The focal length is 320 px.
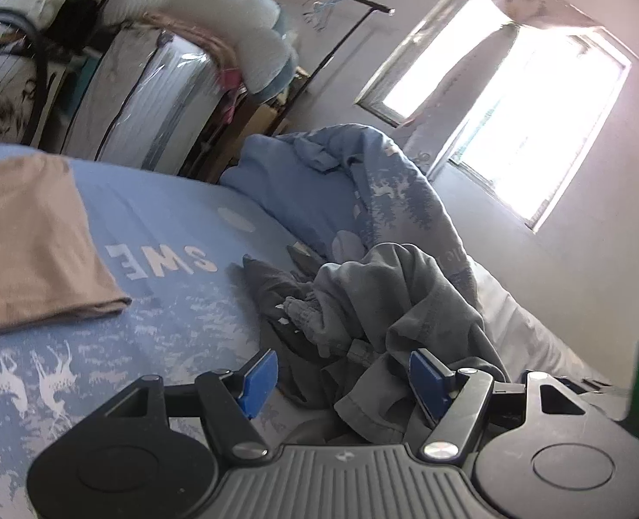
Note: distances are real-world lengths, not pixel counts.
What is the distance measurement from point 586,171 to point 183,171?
1623 millimetres

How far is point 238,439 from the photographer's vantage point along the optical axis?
0.209 feet

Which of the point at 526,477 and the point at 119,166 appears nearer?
the point at 526,477

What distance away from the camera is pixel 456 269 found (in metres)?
0.63

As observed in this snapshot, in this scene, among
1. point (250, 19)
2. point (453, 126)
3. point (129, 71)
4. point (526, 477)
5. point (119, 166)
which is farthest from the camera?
point (453, 126)

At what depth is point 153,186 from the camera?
563 millimetres

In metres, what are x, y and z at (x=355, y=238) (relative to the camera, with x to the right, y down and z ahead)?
(0.089, -0.053, 0.805)

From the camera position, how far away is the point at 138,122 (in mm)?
749

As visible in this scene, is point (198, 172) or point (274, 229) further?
point (198, 172)

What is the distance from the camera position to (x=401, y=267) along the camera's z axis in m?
0.37

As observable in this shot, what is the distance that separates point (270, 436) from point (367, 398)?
0.10 m

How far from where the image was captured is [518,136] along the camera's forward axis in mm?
1158

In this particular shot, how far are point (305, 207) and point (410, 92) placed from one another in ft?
2.88

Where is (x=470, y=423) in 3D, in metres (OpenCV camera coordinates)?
(0.035, 0.038, 0.063)

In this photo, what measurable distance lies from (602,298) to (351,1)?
67.54 inches

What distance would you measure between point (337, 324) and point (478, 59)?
1262 mm

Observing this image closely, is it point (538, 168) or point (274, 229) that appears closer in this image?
point (274, 229)

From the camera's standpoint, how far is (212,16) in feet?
2.59

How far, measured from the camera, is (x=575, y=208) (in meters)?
1.01

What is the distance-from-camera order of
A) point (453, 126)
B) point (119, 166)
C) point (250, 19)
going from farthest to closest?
point (453, 126) → point (250, 19) → point (119, 166)

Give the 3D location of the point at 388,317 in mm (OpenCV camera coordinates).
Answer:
(77, 66, 358)

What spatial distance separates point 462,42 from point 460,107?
19.93 inches

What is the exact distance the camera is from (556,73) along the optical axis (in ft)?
3.42
